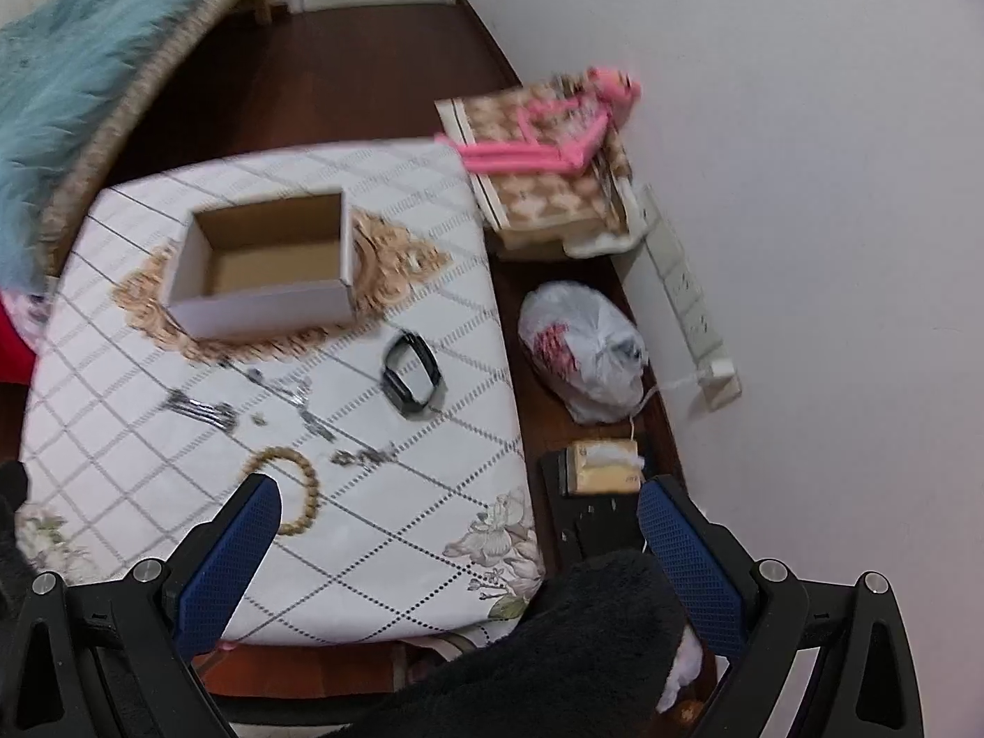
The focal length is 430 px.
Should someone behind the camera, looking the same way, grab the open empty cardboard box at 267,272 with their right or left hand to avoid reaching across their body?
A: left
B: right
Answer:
A
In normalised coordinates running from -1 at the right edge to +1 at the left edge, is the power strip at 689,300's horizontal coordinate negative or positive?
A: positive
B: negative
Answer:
B
